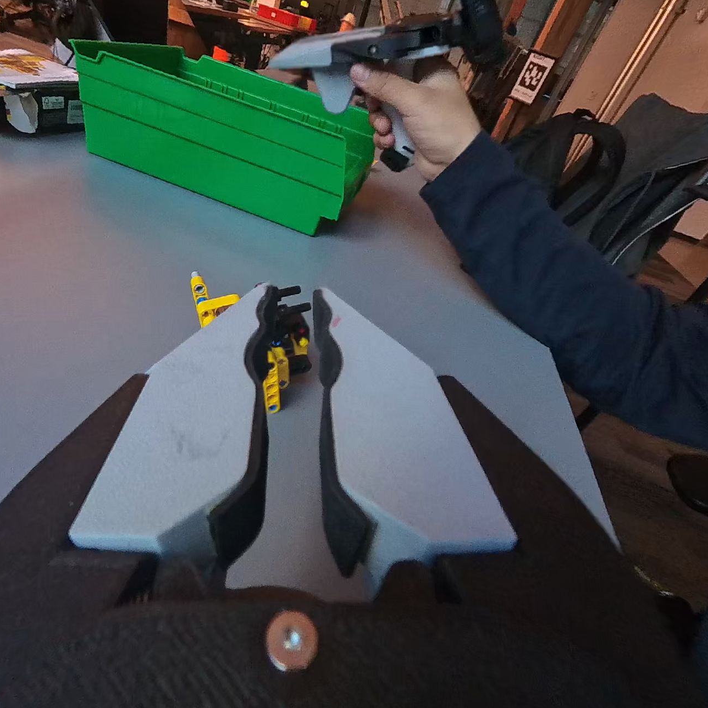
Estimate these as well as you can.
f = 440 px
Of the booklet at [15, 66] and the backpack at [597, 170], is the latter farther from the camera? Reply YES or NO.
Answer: YES
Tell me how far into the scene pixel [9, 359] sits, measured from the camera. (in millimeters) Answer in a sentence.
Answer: Seen from the camera, pixel [9, 359] lies at a depth of 204 millimeters.
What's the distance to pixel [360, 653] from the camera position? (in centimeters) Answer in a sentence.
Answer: The distance from the camera to pixel [360, 653] is 5.1 centimeters.
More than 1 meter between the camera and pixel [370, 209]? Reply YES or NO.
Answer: NO
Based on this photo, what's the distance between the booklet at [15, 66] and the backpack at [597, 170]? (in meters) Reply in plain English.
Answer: Straight-line distance, the booklet at [15, 66] to the backpack at [597, 170]: 1.260 meters.
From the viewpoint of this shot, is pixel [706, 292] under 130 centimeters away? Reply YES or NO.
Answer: YES
